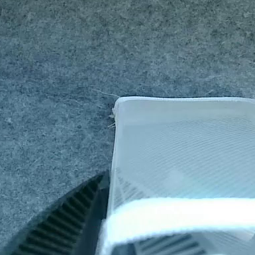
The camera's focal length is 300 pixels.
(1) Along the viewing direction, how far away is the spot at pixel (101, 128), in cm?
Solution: About 28.1 centimeters
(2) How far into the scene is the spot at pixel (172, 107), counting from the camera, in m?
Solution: About 0.269 meters
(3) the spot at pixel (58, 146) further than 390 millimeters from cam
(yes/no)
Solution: No
